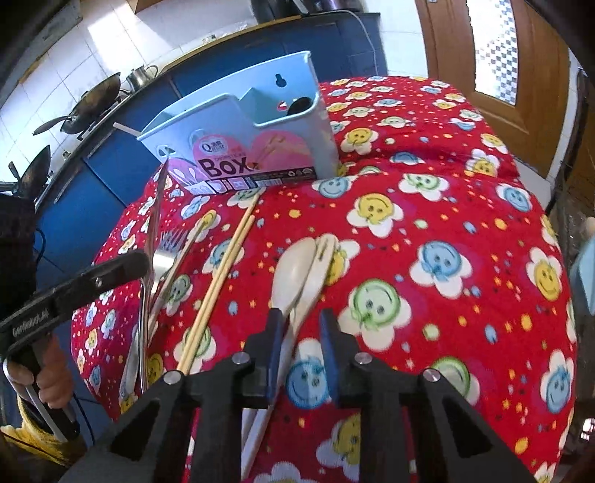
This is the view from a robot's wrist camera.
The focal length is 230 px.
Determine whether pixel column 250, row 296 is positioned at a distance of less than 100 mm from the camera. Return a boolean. False
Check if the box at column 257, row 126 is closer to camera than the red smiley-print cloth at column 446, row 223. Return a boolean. False
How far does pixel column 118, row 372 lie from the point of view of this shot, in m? I'd estimate 0.152 m.
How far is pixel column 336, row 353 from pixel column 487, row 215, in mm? About 146 mm.
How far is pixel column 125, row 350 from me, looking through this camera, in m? Depth: 0.164 m.
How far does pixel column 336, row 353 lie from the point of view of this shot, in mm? Around 84 mm.
